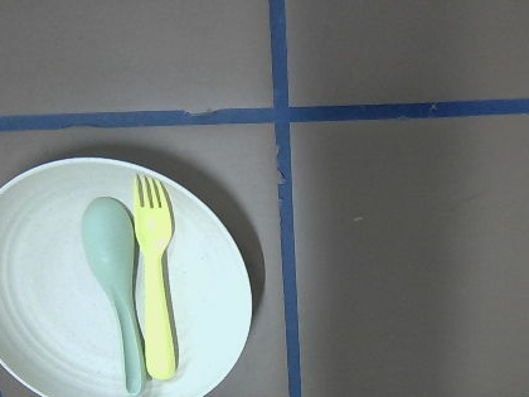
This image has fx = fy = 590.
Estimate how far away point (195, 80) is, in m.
0.38
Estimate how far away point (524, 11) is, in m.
0.37
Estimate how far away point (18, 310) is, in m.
0.44
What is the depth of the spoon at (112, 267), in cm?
44.2
